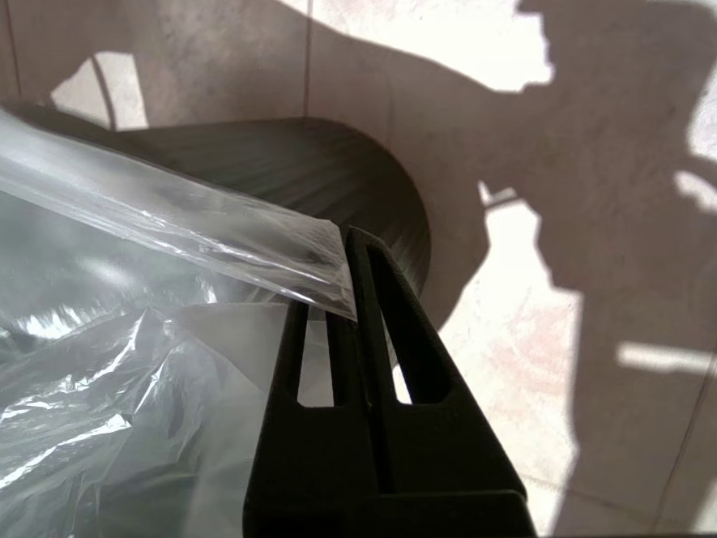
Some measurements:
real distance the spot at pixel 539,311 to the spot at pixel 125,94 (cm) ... 39
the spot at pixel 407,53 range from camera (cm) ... 36
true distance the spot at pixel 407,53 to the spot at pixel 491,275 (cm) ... 17
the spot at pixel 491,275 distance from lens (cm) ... 40
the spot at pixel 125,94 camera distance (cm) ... 45
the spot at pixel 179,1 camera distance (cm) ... 40
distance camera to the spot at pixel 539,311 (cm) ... 40
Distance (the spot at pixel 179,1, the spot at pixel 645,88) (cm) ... 34
